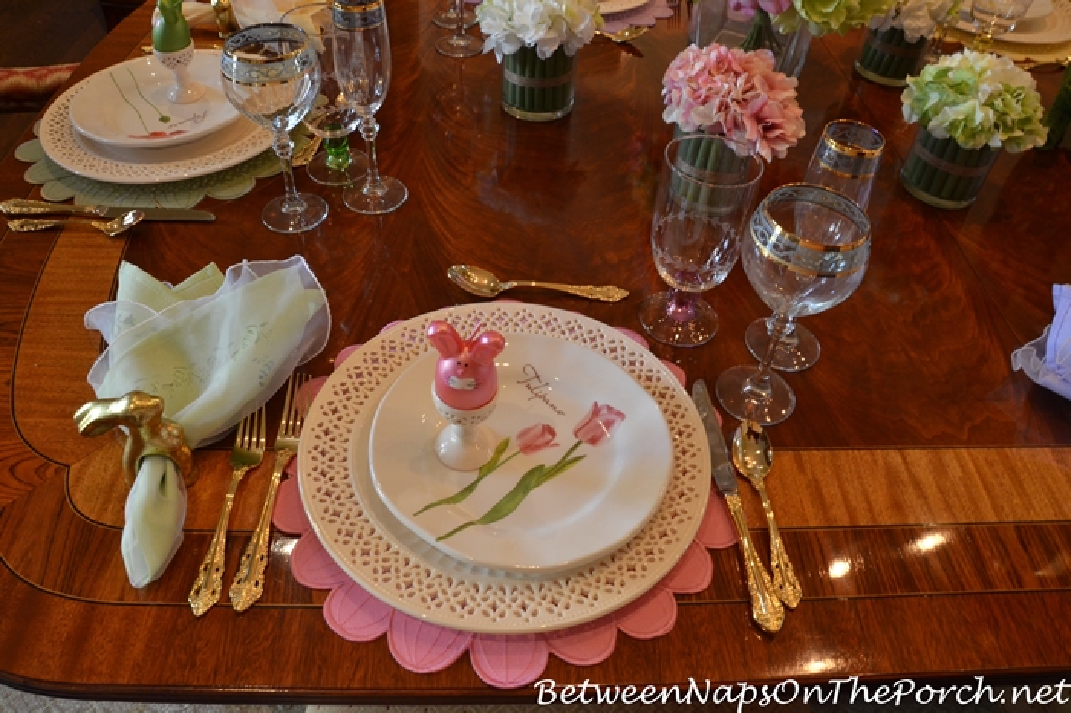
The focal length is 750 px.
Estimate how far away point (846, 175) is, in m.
0.898
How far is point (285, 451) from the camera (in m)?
0.581
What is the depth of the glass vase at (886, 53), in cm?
116.8
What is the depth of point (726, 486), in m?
0.596
